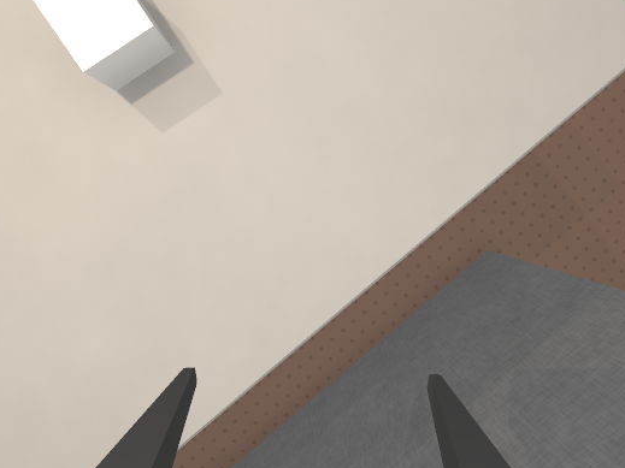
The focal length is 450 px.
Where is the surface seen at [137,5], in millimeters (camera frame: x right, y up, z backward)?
(-85, 111, -214)

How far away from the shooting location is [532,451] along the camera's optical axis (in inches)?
18.72

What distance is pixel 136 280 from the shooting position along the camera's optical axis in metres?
0.268

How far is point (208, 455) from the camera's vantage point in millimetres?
981

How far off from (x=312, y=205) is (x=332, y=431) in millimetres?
650

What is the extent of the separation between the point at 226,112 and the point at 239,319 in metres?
0.124

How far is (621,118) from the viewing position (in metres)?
0.955

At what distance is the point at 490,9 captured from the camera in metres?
0.263

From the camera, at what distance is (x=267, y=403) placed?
0.976 metres

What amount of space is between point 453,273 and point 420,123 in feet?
2.484

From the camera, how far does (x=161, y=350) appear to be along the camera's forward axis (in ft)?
0.895

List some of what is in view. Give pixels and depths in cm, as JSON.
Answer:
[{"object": "block", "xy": [104, 23], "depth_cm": 21.4}]

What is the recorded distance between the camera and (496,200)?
0.959 m

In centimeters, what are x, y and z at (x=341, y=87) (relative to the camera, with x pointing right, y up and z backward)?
(1.7, 8.7, -26.3)

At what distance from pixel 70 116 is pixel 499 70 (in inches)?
10.03
